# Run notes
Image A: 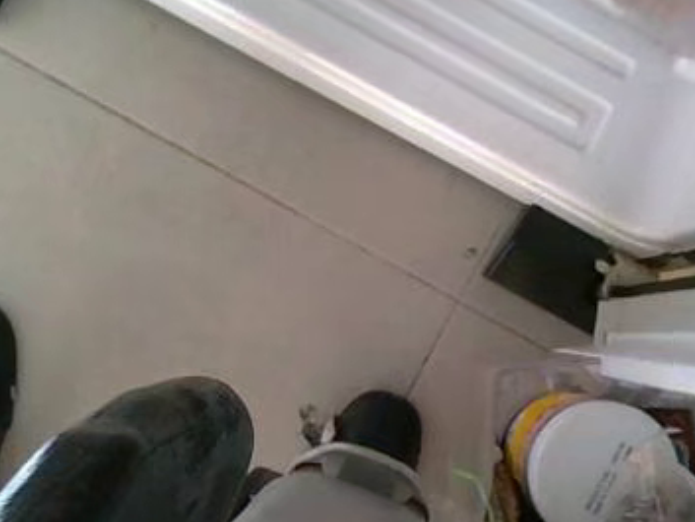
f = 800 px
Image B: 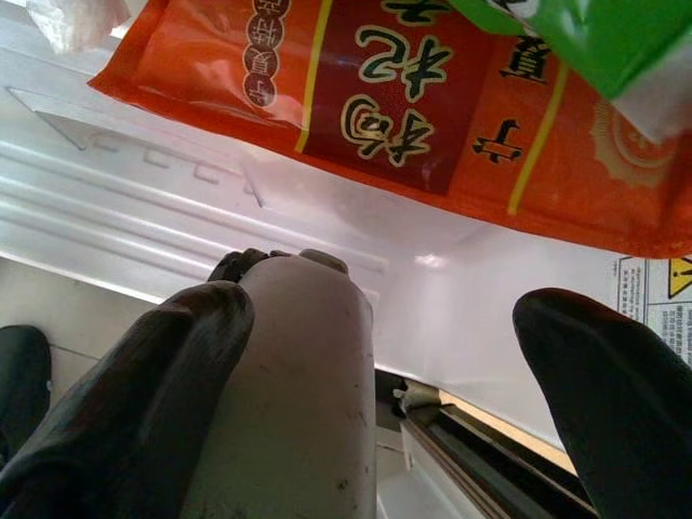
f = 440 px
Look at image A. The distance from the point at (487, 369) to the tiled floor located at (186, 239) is 26.2 cm.
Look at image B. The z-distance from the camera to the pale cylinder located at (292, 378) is 10.8 cm.
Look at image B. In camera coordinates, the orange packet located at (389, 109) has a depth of 13.4 cm.
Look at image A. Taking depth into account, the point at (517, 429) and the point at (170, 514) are 43.1 cm apart.
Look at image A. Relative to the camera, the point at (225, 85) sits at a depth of 64.9 cm.
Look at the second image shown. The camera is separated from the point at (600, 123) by 12.9 cm.
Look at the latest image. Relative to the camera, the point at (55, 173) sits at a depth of 41.2 cm.
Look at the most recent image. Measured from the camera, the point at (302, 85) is 13.2 cm away.
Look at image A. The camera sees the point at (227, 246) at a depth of 64.7 cm.
